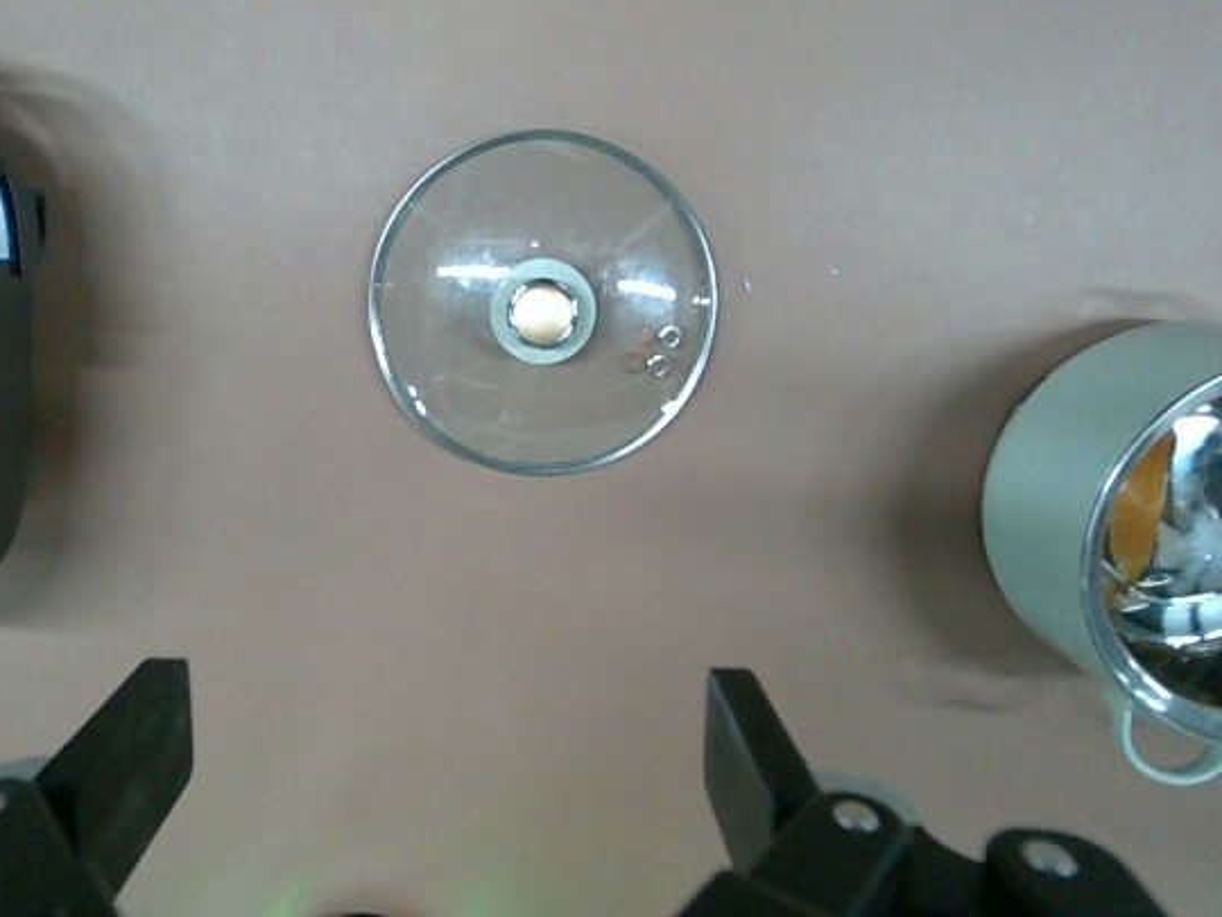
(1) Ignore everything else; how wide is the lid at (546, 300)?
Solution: 24.2 cm.
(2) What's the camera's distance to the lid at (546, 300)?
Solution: 55.9 cm.
